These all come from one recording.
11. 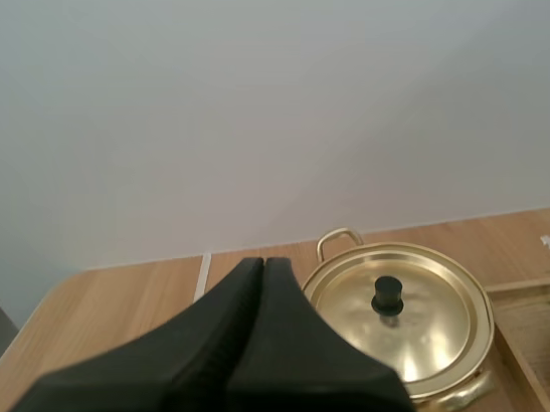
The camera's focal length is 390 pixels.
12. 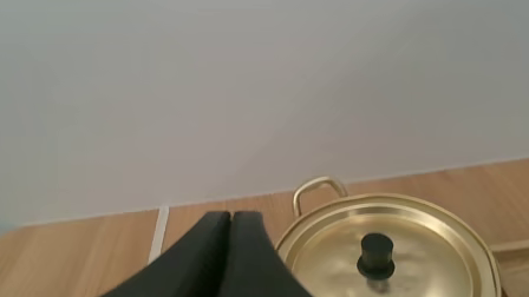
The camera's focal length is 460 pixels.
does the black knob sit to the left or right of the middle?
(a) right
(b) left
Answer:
a
